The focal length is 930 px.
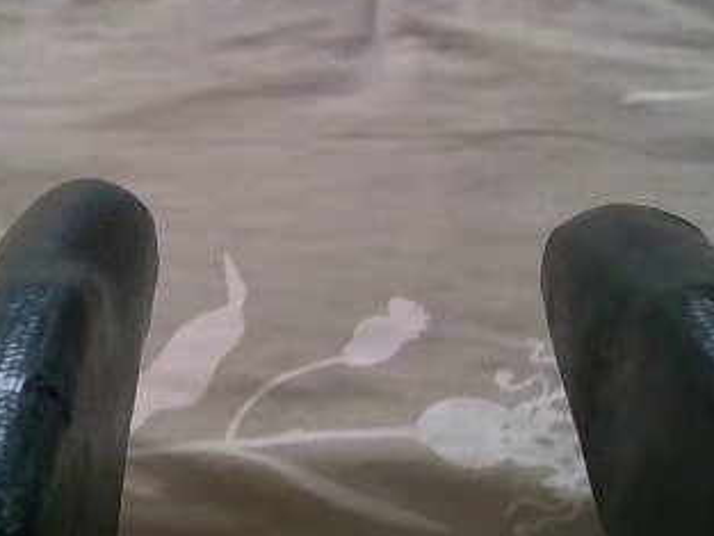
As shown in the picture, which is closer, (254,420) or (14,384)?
(14,384)

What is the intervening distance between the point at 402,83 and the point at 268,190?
0.219 feet

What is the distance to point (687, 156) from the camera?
0.326 meters

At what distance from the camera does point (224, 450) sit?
27.0cm

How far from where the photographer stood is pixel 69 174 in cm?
29.9

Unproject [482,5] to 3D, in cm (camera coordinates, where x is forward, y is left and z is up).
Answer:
(34.8, -4.8, 10.1)

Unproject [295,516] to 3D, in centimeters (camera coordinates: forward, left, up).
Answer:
(27.3, 1.8, -7.2)

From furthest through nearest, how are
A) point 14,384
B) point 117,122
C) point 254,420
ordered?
point 117,122, point 254,420, point 14,384

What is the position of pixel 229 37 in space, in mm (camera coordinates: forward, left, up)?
(329, 47, 85)

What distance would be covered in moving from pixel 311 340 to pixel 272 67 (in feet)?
0.343

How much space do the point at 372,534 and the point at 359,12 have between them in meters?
0.186

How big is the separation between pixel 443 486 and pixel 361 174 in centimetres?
10.5

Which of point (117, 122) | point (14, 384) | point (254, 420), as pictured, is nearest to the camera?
point (14, 384)

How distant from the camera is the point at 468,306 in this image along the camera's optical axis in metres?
0.297

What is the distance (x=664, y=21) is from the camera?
352 mm

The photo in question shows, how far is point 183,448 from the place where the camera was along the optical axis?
26.8 centimetres

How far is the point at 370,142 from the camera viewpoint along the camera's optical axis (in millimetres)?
318

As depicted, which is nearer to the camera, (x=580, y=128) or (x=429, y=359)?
(x=429, y=359)

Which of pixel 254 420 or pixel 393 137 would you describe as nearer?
pixel 254 420

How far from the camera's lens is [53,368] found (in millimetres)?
65

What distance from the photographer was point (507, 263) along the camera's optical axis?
0.304 meters

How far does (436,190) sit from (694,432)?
24.3 centimetres

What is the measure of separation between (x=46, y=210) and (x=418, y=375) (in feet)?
0.669
